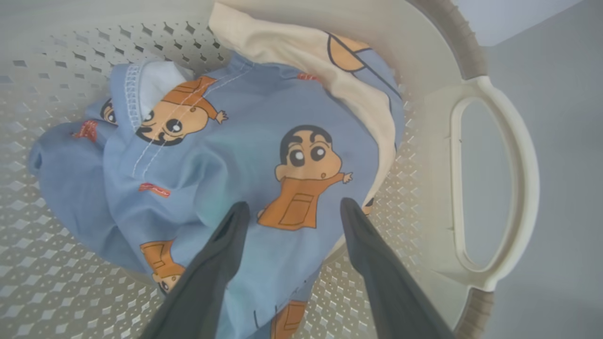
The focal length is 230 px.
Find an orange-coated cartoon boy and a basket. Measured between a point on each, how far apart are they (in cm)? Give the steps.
Orange-coated cartoon boy: pixel (308, 168), depth ~ 10.2 cm
Basket: pixel (72, 297), depth ~ 14.9 cm
Gap across the image ~ 18.4 cm
Depth gap = 14.9 - 10.2 = 4.7 cm
Total distance = sqrt(gap across the image**2 + depth gap**2) = sqrt(18.4**2 + 4.7**2) = 19.0 cm
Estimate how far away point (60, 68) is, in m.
0.14
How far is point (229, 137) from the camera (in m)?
0.10
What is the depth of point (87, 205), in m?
0.16
